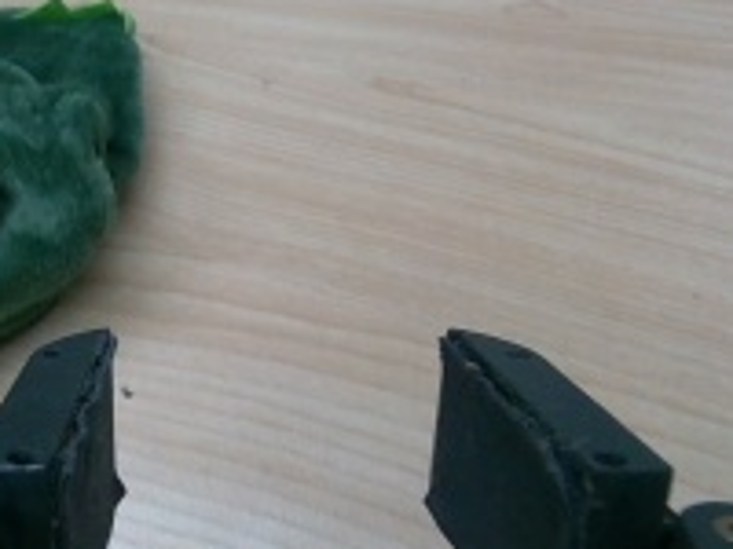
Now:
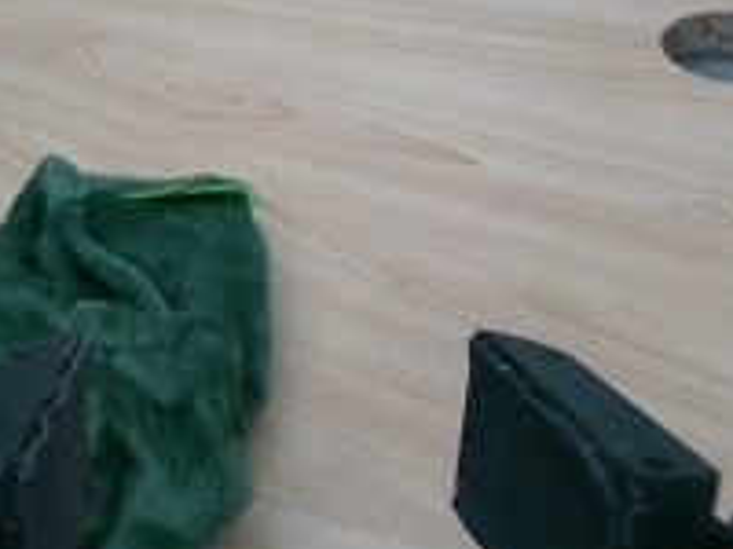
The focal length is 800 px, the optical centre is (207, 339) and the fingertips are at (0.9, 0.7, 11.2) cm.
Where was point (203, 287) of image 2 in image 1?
[80, 80]
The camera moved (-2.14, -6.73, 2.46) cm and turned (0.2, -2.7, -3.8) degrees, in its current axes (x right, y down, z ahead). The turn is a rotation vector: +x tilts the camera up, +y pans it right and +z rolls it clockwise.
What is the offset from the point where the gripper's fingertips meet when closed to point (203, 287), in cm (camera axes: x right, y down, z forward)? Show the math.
Match in image 1: (80, 80)
Lens distortion: small
Corrected for the turn = (80, 80) rotated by (-0.2, 2.7, 3.8) degrees = (136, 78)
Disparity in y = 78 - 287 = -209 px
Pixels from centre = 78 - 339 = -261 px
Depth = (focal length * move down - pixels from centre * move ahead) / disparity = (800 * (-6.73) - (-261) * 2.46) / (-209) = (-5384 - (-642.06)) / (-209) = -4741.94 / (-209) = 22.7 cm
Right of the camera = (x - centre x) * depth / focal length = (203 - 207) * 22.7 / 800 = -0.1 cm
Down from the camera = (y - centre y) * depth / focal length = (287 - 339) * 22.7 / 800 = -1.5 cm
From the fingertips = (right, down, depth) - fingertips = (-0.1, -1.5, 22.7) - (0.9, 0.7, 11.2) = (-1.0, -2.2, 11.5) cm
Is that point where the fingertips would close? no
